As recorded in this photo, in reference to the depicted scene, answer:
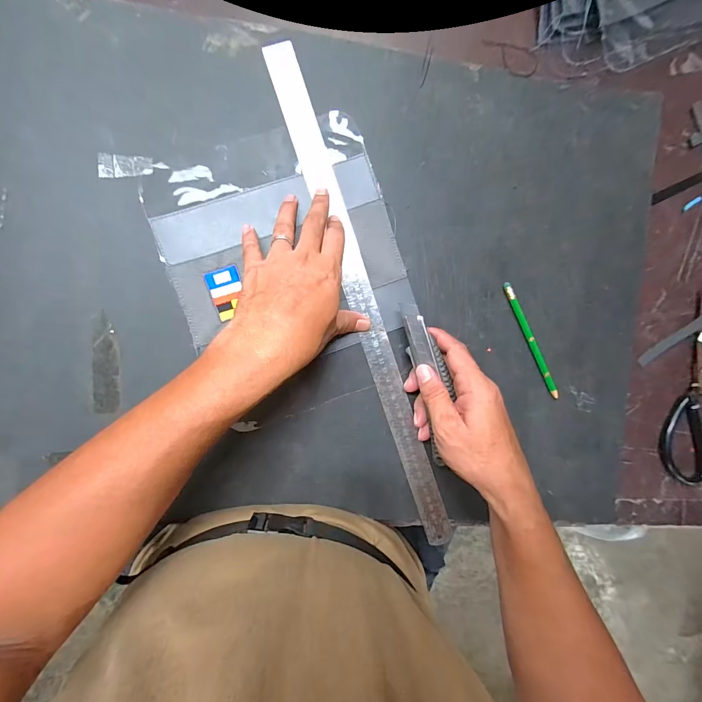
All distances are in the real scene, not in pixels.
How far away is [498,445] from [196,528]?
11.55 inches

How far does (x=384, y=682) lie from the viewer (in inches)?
7.96

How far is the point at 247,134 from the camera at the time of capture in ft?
1.11

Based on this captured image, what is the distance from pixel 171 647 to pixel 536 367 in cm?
39.3

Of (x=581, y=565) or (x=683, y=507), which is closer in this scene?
(x=683, y=507)

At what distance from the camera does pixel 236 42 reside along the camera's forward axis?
1.084ft

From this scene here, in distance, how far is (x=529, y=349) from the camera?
1.247 ft

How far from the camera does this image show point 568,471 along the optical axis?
384 mm

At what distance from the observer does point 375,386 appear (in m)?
0.36

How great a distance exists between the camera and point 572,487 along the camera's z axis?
384 millimetres

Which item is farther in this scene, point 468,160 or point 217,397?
point 468,160

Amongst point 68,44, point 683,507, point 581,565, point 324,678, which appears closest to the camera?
point 324,678

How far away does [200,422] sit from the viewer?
0.758ft

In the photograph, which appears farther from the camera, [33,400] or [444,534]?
[444,534]

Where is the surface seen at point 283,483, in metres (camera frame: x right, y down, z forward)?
(-0.070, 0.137, 0.362)

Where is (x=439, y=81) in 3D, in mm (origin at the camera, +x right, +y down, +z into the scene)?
(90, -275, 356)

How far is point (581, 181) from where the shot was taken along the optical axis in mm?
377

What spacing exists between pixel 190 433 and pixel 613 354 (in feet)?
1.43

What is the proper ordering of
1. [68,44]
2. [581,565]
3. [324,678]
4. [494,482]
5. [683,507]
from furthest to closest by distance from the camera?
[581,565] > [683,507] > [68,44] > [494,482] > [324,678]

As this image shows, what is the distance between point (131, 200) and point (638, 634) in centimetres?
211.2

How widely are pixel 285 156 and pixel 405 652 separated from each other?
417 millimetres

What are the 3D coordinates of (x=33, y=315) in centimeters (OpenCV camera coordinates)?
(-29.2, -3.2, 32.2)

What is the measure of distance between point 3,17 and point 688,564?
222.7 centimetres
